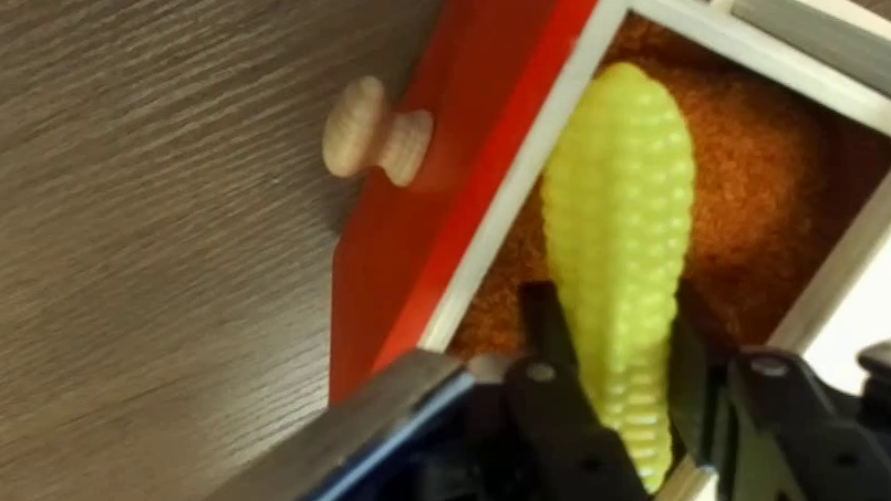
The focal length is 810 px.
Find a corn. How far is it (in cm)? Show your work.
Position in the image: (620, 171)
Edges: (551, 271), (677, 280)
Size in the image = √((677 - 551)² + (280 - 271)²) = 126 px
Physical size ≈ 2.4 cm
Distance = focal length · physical size / size in the image = 810 · 2.4 / 126 = 15.4 cm
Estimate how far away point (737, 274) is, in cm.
18.6
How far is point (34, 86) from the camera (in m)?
0.22
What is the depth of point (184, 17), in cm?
21.7
